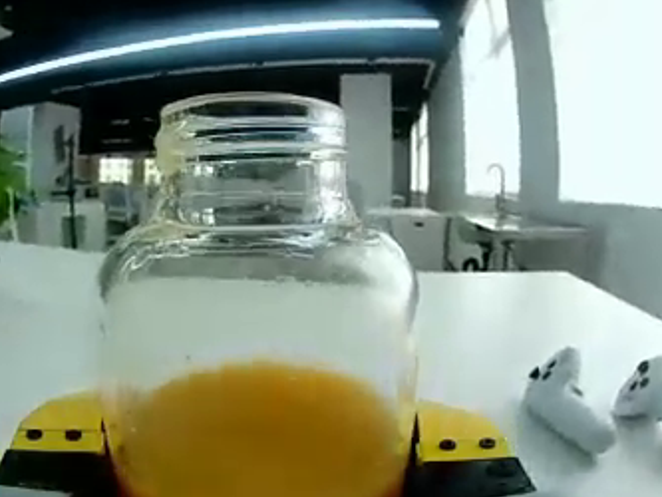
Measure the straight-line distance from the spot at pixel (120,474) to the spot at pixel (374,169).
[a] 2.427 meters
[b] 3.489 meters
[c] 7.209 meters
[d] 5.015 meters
d
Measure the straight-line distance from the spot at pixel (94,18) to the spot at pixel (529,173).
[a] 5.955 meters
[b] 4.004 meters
b
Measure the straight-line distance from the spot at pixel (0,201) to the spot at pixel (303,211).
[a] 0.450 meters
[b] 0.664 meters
b
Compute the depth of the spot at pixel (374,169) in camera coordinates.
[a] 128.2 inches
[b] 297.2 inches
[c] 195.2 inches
c
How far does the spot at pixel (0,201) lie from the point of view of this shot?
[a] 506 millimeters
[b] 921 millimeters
a
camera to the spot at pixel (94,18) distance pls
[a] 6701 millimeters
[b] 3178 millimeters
b
